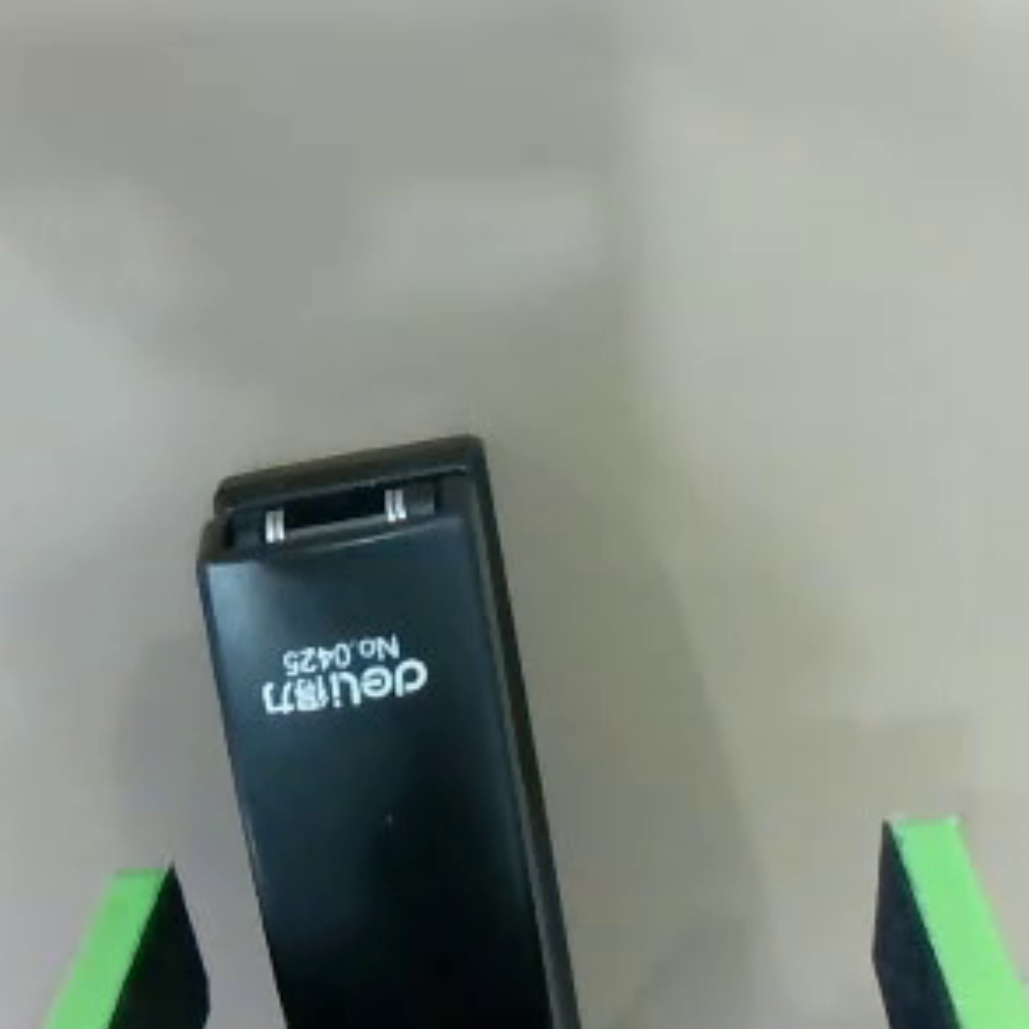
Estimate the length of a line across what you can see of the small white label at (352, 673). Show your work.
Actual span ~ 1.5 cm
Endpoints: (264, 690), (419, 661)
Apparent span = sqrt((419 - 264)**2 + (690 - 661)**2) = 158 px
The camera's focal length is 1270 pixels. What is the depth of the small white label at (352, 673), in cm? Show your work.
Distance = focal length * actual span / apparent span = 1270 * 1.5 / 158 = 12.1 cm
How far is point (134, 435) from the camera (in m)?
0.154
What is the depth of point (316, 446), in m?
0.154
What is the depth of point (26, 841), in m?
0.170
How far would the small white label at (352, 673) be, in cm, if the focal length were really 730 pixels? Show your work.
Distance = focal length * actual span / apparent span = 730 * 1.5 / 158 = 6.9 cm
